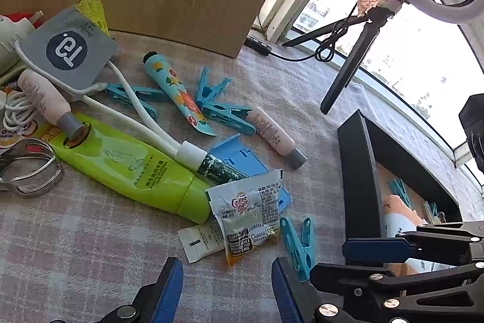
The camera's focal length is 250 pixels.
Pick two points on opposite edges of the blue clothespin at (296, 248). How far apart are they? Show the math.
Physical size ~ 2.3 cm
Endpoints: (286, 250), (314, 246)
Apparent size = sqrt((314 - 286)**2 + (250 - 246)**2) = 28 px
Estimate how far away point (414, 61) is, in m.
0.402
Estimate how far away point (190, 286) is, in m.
0.153
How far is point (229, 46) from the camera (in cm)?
27.4
